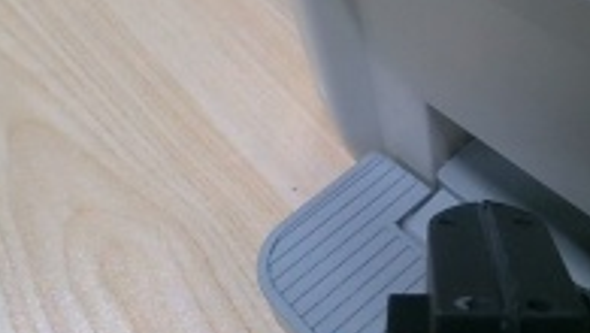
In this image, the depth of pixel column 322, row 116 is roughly sixteen centimetres.
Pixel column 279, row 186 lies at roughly fifteen centimetres from the camera.
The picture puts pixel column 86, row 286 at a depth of fourteen centimetres.
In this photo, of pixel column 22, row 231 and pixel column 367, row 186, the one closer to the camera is pixel column 367, row 186.
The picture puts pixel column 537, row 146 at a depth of eight centimetres.
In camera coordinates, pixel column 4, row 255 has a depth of fifteen centimetres.
